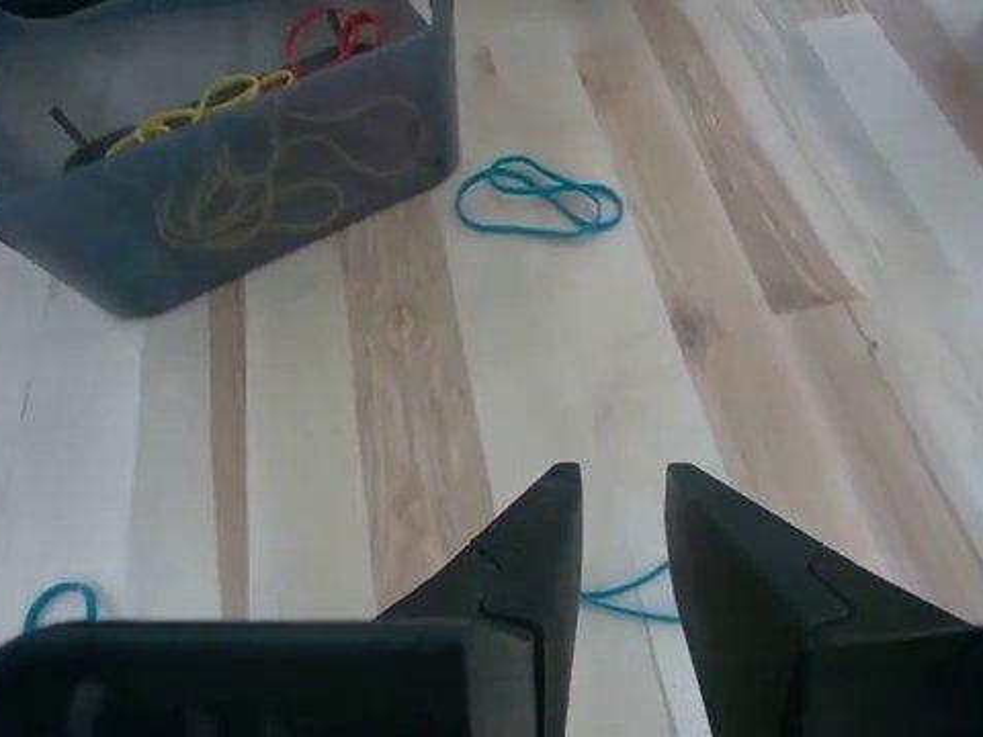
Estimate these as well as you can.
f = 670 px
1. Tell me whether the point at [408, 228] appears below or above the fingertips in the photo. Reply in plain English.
The point at [408, 228] appears above the fingertips in the photo.
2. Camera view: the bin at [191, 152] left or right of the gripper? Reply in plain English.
To line up with the bin at [191, 152], the gripper must shift left.
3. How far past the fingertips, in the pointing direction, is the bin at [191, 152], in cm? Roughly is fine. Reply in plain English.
Along where the gripper points, the separation between its tips and the bin at [191, 152] is 16 centimetres.
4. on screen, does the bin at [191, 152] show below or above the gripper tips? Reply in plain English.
The bin at [191, 152] appears above the gripper tips in the photo.
